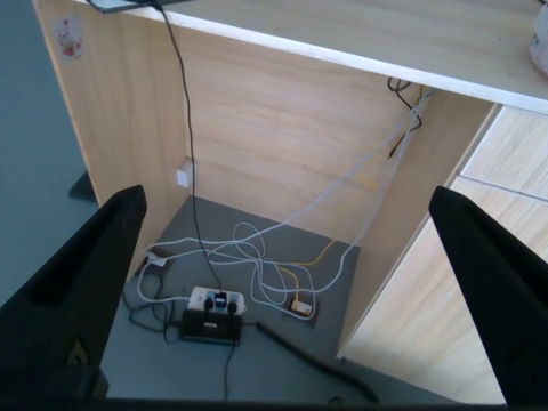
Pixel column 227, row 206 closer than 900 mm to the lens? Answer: No.
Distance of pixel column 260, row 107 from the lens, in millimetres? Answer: The z-distance from the camera to pixel column 260, row 107 is 1176 mm.
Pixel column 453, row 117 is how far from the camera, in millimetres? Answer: Pixel column 453, row 117 appears at a camera distance of 725 mm.
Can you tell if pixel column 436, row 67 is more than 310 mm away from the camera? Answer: Yes.
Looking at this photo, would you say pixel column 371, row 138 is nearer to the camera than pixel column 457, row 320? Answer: No.
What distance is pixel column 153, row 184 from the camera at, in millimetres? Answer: The distance from the camera to pixel column 153, row 184 comes out to 1237 mm.
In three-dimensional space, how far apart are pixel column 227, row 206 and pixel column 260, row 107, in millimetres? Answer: A straight line from pixel column 227, row 206 to pixel column 260, row 107 would be 492 mm long.
